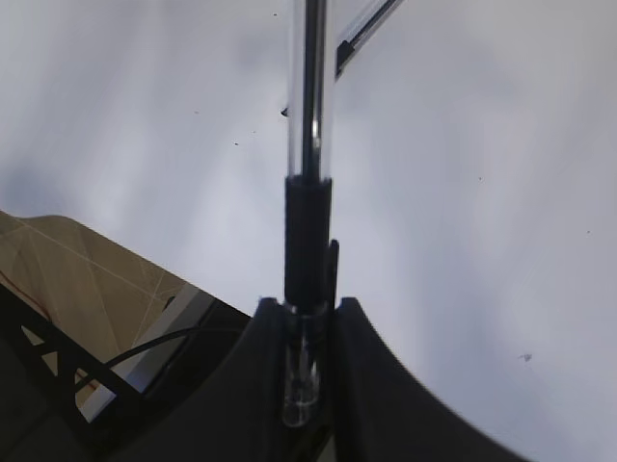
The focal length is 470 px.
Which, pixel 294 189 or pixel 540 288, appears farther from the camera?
pixel 540 288

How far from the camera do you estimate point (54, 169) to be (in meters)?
0.40

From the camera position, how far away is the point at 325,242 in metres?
0.10

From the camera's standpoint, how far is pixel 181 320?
2.720 feet

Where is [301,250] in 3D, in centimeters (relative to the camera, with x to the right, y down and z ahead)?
(-0.2, 0.8, 10.0)

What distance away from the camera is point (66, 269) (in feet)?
4.12

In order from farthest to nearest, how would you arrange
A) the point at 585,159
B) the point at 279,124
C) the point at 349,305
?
the point at 279,124
the point at 585,159
the point at 349,305

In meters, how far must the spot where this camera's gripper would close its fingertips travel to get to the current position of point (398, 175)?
0.23

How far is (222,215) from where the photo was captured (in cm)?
37.0

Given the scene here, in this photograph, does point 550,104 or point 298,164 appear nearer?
point 298,164

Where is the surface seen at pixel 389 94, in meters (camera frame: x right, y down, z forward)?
(0.057, -0.084, 0.336)

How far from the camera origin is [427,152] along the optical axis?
13.10 inches

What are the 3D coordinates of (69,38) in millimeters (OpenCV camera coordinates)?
(-197, -144, 391)

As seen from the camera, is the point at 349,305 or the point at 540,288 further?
the point at 540,288

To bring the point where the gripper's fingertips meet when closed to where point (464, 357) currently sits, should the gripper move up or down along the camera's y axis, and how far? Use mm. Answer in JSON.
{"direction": "down", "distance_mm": 77}

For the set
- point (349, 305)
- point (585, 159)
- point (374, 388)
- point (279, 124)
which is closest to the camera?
point (374, 388)

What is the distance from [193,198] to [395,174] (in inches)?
6.26

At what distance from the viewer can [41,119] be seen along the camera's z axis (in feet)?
1.32

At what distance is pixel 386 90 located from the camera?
336mm

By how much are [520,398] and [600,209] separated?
0.14 m

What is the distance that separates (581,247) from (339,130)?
181mm

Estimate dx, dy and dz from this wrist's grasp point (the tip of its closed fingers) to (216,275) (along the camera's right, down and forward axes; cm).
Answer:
(-7.3, 2.4, 25.3)

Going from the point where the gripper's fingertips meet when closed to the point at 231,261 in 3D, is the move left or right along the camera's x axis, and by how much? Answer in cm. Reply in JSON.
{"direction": "left", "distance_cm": 6.0}

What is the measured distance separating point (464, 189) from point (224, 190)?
179 mm

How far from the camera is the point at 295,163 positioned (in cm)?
9.7

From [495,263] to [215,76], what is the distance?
24.7 centimetres

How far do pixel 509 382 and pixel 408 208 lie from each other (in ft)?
0.46
